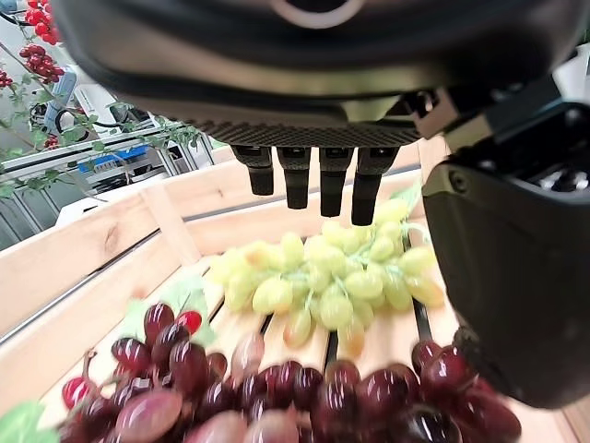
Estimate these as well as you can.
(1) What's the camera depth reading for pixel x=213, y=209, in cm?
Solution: 41.0 cm.
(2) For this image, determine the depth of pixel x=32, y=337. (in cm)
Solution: 25.3 cm.
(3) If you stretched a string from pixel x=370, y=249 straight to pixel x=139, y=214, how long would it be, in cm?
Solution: 33.0 cm.
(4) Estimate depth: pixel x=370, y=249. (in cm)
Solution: 24.3 cm.
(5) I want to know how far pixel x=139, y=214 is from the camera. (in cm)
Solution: 39.2 cm.
